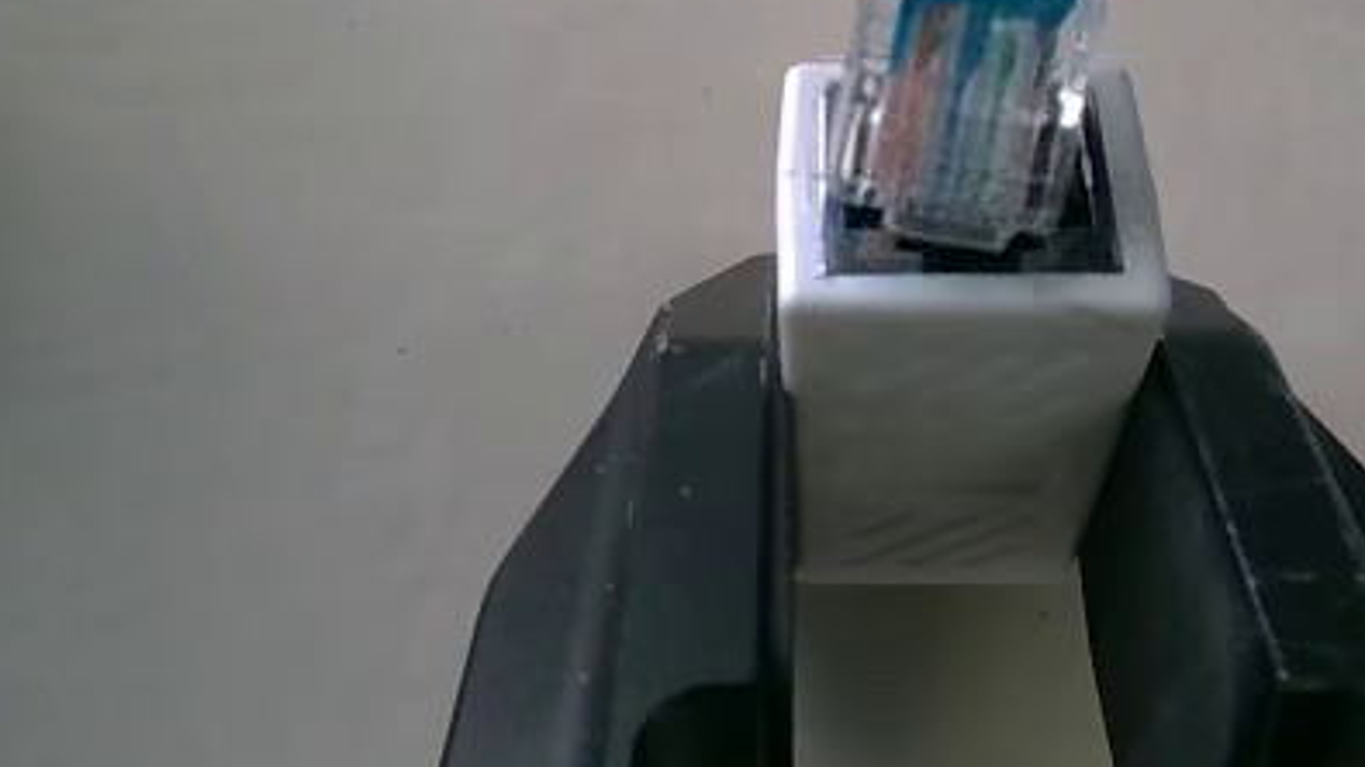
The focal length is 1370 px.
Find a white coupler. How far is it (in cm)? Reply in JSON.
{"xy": [965, 371], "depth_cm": 7.6}
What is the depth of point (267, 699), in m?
0.092
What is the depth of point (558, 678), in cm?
6.3
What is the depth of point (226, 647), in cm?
9.4
